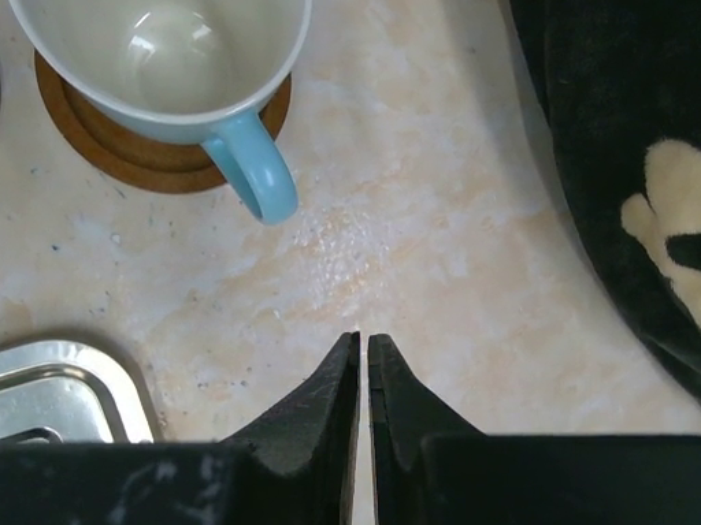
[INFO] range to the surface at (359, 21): 0.280 m.
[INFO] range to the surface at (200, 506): 0.032 m.
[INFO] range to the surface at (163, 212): 0.262 m.
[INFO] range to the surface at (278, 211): 0.180 m.
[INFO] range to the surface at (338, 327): 0.288 m.
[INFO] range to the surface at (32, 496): 0.033 m.
